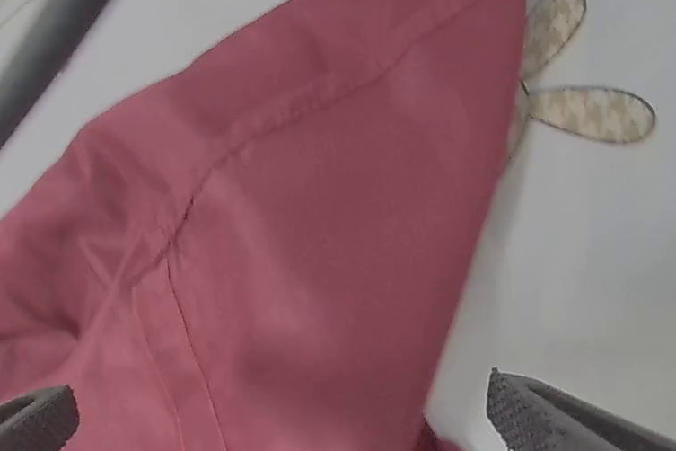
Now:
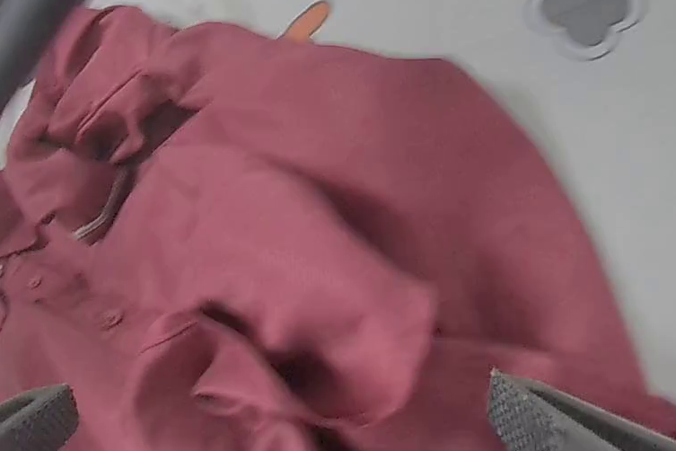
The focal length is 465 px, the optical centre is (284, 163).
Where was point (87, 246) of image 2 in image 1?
out of view
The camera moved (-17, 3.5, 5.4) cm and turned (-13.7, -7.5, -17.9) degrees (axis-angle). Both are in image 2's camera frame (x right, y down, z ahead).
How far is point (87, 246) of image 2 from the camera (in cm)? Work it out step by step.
Match in image 1: out of view, so can't triangulate
Depth by eye ≈ 29.6 cm
